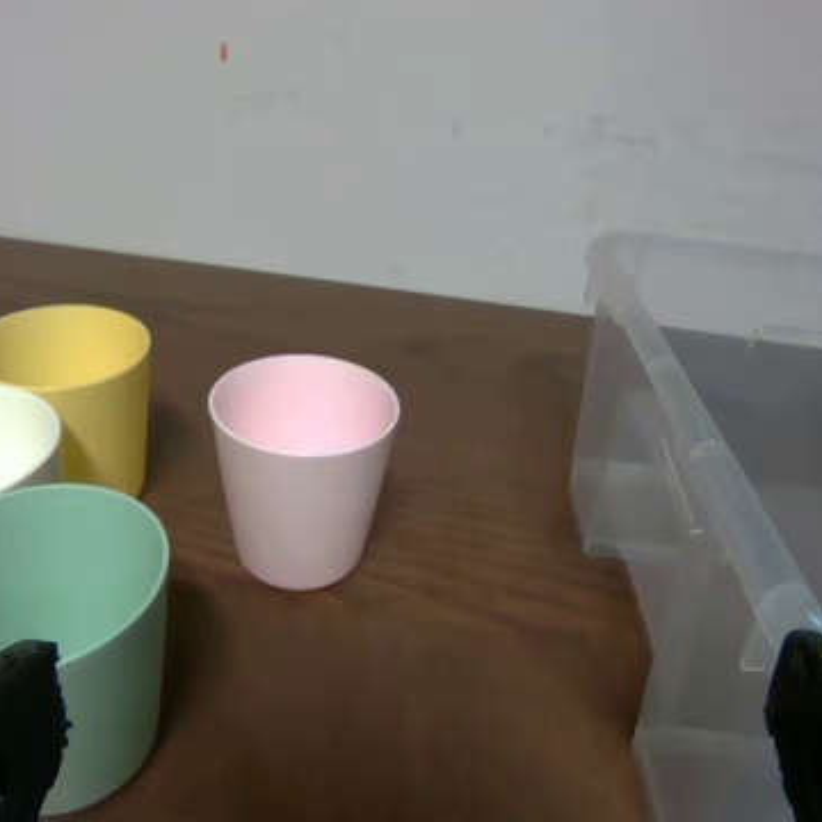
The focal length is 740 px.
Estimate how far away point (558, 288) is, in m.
0.603
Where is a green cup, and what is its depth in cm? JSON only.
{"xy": [39, 567], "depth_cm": 25.4}
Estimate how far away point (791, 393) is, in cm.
39.4
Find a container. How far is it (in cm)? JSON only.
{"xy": [800, 373], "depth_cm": 38.7}
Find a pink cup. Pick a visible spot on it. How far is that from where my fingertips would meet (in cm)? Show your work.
Where the fingertips would meet: at (395, 675), depth ≈ 9.5 cm
Pink cup: at (302, 409), depth ≈ 34.2 cm
Ahead = object depth - fingertip depth = 34.2 - 9.5 = 24.7 cm
Right of the fingertips ≈ -4.5 cm
Down from the fingertips ≈ -3.5 cm
Total distance = √(ahead² + right² + down²) = √(24.7² + (-4.5)² + (-3.5)²) = 25.3 cm
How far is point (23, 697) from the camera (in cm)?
8.6
